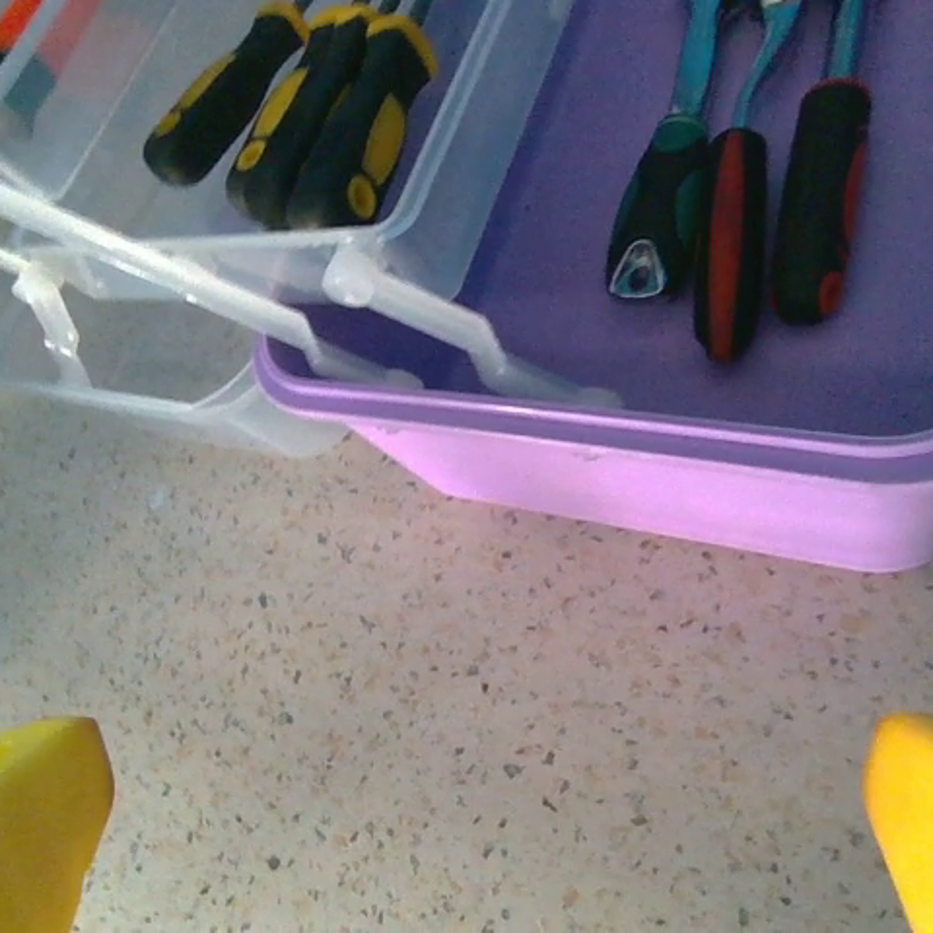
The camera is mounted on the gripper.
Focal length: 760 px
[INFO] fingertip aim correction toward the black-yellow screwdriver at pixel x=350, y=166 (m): left 0.027, up 0.060
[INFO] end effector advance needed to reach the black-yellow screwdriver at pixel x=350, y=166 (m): 0.099
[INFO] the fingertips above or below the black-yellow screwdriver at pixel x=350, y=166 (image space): below
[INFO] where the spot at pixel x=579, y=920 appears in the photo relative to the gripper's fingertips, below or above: below
